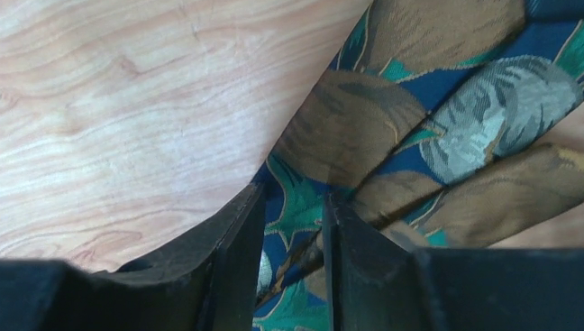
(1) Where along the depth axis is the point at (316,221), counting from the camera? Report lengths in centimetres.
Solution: about 15.4 cm
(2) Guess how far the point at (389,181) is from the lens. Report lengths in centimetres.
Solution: about 13.8 cm
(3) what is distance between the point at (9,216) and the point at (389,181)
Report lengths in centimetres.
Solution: about 17.3 cm
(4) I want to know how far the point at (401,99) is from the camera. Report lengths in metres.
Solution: about 0.123 m
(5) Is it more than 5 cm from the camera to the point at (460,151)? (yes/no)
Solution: yes
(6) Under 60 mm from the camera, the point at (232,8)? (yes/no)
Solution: no
